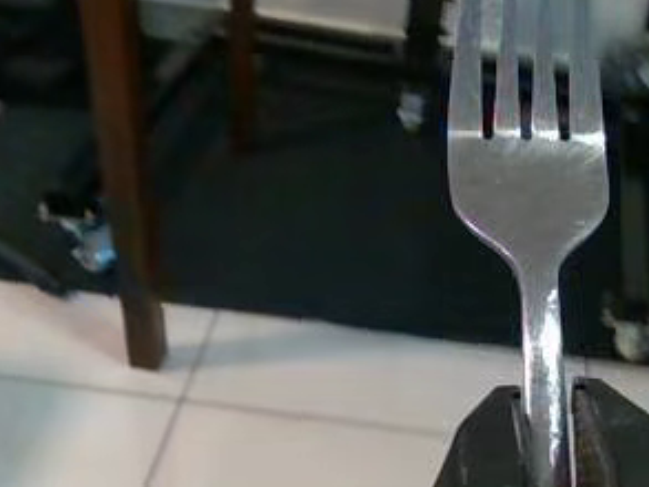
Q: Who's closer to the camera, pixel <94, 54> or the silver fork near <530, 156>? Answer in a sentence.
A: The silver fork near <530, 156> sits closer.
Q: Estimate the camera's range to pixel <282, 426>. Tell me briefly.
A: Roughly 111.4 cm from the viewpoint.
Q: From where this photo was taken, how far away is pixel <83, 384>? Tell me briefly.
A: Somewhere near 116.7 cm.
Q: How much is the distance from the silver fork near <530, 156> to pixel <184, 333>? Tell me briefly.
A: Approximately 114.8 cm.
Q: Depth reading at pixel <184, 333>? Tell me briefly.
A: Approximately 124.6 cm.
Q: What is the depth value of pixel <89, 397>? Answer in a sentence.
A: It's about 114.9 cm away.
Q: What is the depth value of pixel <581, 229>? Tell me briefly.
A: 11.8 cm or so.
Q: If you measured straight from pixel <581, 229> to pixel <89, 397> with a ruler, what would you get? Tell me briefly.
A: Approximately 109.7 cm.
